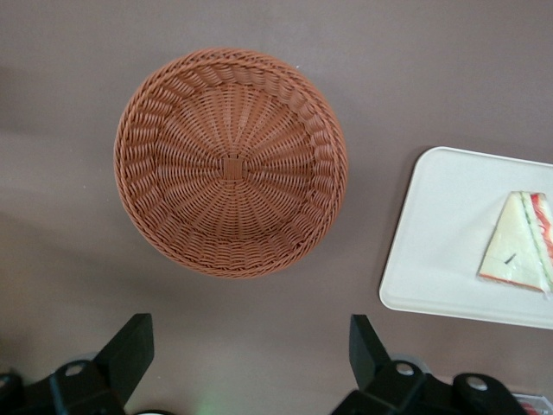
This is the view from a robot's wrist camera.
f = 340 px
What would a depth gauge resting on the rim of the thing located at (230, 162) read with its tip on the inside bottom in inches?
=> 1.9
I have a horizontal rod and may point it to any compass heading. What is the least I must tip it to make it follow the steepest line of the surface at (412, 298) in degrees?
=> 3
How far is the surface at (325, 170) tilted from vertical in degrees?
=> 27
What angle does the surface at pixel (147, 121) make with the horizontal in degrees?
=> 61
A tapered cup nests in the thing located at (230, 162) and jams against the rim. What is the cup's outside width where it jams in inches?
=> 10.7
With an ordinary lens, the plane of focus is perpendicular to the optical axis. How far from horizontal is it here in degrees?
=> 18
